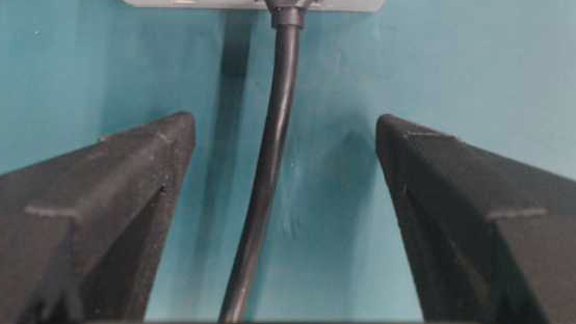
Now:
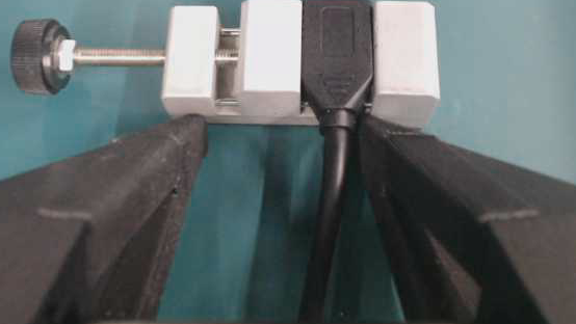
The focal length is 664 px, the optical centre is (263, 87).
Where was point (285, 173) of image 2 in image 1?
[241, 56]
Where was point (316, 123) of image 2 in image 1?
[268, 11]
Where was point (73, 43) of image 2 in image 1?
out of view
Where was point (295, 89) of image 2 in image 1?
out of view
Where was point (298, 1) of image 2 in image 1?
out of view
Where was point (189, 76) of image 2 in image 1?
out of view
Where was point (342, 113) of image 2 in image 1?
[293, 11]
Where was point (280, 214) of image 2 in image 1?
[236, 95]
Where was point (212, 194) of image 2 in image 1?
[173, 77]
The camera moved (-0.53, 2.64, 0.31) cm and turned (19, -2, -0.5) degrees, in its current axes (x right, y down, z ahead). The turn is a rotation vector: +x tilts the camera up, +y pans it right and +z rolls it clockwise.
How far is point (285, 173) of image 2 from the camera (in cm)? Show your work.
In image 1: (241, 56)
Lens distortion: small
Without the rotation = (241, 56) rotated by (-19, 2, 0.5) degrees = (263, 281)
Disparity in y = 281 − 173 = 108 px
Pixels from centre = 281 − 87 = 194 px
Depth = (focal length × move down − pixels from centre × move ahead) ÷ disparity = (664 × 2.64 − 194 × 0.31) ÷ 108 = (1752.96 − 60.14) ÷ 108 = 1692.82 ÷ 108 = 15.7 cm
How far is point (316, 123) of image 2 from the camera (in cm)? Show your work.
In image 1: (268, 11)
Lens distortion: small
Without the rotation = (268, 11) rotated by (-19, 2, 0.5) degrees = (291, 234)
Disparity in y = 234 − 123 = 111 px
Pixels from centre = 234 − 87 = 147 px
Depth = (focal length × move down − pixels from centre × move ahead) ÷ disparity = (664 × 2.64 − 147 × 0.31) ÷ 111 = (1752.96 − 45.57) ÷ 111 = 1707.39 ÷ 111 = 15.4 cm
